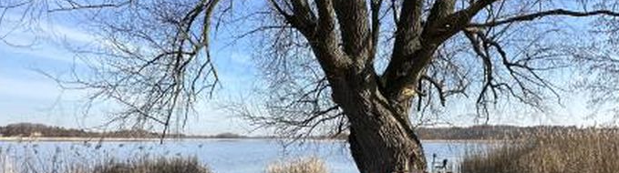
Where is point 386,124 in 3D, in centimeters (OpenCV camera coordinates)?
(86, 42, 842)

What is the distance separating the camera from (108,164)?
54.2 ft

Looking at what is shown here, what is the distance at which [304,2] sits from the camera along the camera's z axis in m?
9.13

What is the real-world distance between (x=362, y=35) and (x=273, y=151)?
4467 cm

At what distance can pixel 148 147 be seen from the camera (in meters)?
19.8

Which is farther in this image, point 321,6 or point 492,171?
point 492,171

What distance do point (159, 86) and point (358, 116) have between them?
9.63 feet

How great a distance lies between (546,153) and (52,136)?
10659 millimetres

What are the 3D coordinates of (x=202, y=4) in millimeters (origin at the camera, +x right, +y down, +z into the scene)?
(-1337, -1035, 9597)

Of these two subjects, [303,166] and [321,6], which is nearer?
[321,6]

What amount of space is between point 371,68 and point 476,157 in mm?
11506

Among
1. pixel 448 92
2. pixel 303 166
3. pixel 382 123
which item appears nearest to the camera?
pixel 382 123

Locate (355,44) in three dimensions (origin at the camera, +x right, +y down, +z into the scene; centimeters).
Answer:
(53, -49, 884)

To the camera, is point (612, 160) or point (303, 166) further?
point (303, 166)

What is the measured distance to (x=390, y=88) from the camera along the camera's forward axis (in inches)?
364

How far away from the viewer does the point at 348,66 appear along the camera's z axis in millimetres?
8614

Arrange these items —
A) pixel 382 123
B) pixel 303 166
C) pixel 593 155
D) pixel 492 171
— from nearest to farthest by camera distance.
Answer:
pixel 382 123
pixel 593 155
pixel 492 171
pixel 303 166

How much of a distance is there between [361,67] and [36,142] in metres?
4.89

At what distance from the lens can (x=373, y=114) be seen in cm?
845

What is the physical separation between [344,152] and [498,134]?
6.17 meters

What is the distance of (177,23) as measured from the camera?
9.41 meters

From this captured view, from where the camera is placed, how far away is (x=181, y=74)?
9.92m

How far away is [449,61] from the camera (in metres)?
12.2
